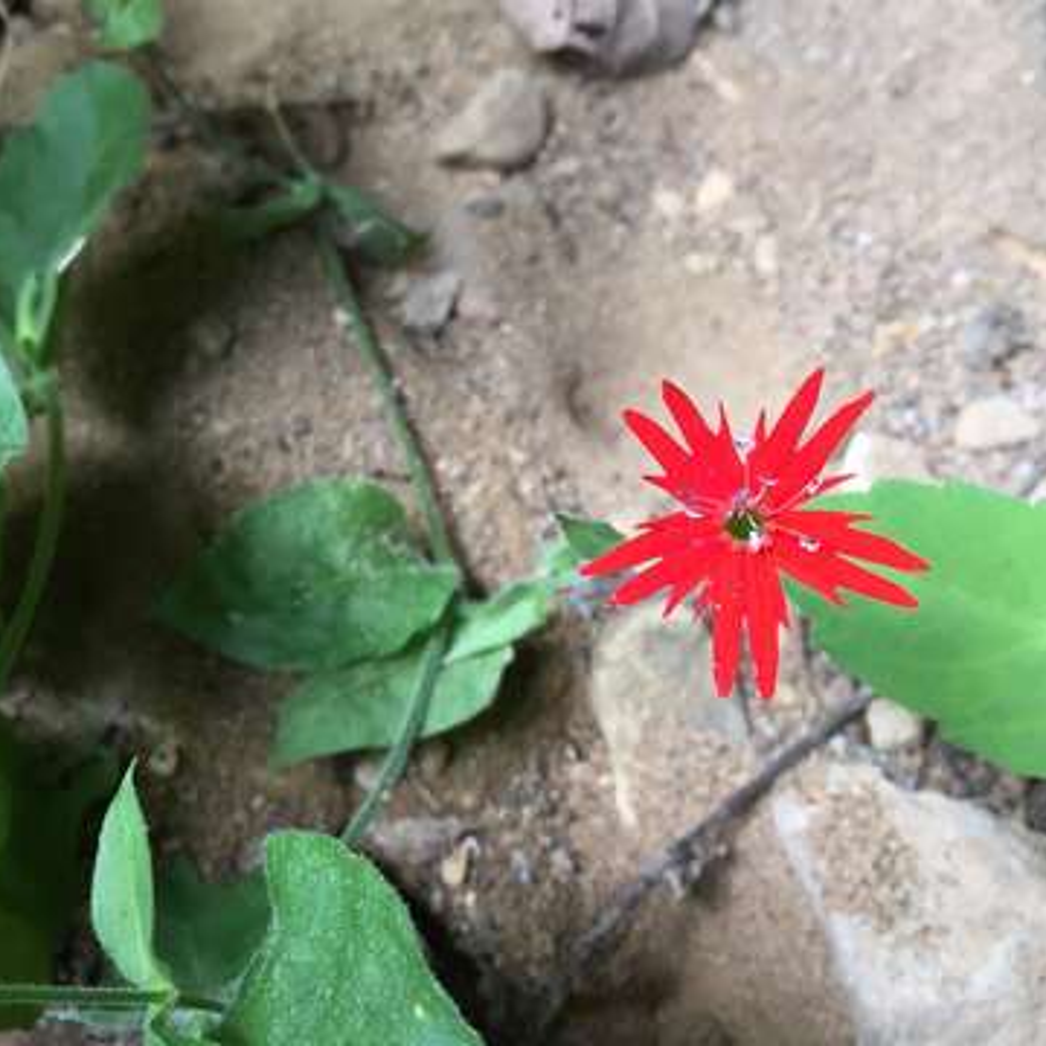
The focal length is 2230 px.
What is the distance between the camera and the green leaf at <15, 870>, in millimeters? Its depth is about 308 mm.
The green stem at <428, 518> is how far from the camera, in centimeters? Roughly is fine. Maybe 33 cm.
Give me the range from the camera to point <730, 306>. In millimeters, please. The camera is 358 mm from point <730, 306>.
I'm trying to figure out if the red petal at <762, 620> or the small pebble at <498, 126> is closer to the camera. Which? The red petal is nearer.
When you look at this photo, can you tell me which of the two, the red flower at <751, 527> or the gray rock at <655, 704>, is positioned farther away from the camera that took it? The farther one is the gray rock.
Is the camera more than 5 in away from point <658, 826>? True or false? true
